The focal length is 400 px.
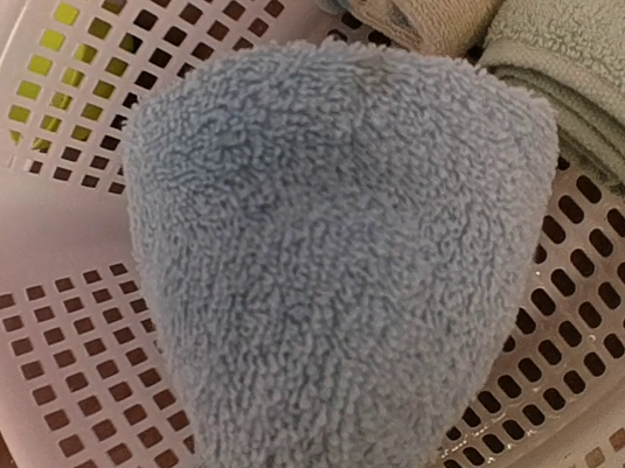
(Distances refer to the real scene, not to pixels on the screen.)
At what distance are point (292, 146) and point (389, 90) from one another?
0.065 ft

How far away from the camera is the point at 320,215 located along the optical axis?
0.069 m

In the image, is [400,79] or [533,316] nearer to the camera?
[400,79]

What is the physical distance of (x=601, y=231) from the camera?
0.113 metres

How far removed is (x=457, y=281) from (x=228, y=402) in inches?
1.78

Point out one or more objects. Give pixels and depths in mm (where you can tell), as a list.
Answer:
- light blue towel [338, 295]: 66 mm
- pale sage-green towel [595, 50]

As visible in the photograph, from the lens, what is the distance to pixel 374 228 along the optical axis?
68 millimetres

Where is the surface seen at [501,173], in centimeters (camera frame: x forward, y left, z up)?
(6.5, -3.4, 1.1)

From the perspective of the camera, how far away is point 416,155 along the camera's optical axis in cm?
6.7

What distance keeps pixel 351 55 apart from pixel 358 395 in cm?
5.9

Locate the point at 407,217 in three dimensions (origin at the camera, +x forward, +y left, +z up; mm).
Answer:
(68, -17, 3)

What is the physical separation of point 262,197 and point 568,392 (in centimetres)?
13.2

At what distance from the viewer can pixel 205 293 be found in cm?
6.6

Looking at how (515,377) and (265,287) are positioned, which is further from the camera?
(515,377)

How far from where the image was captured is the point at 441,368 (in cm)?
6.7

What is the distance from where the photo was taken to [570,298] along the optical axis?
0.118 metres

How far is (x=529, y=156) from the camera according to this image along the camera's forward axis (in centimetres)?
6.6
